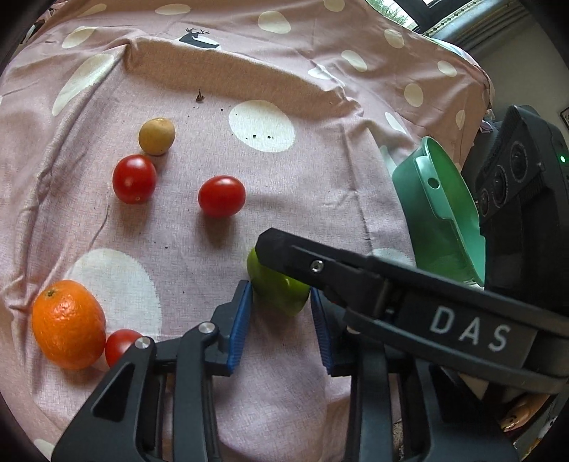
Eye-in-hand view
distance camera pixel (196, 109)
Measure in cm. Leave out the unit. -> 15.8
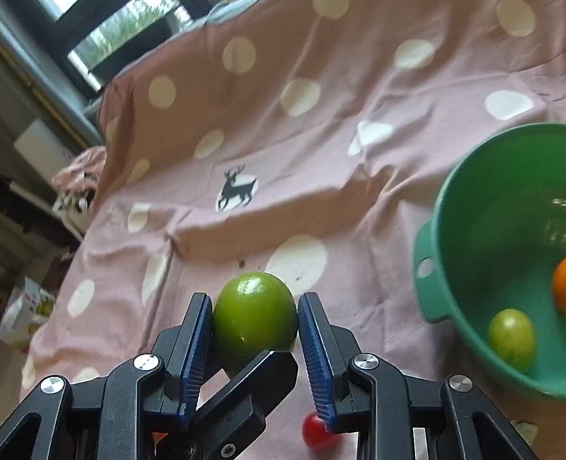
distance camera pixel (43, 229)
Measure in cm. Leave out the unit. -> 118.3
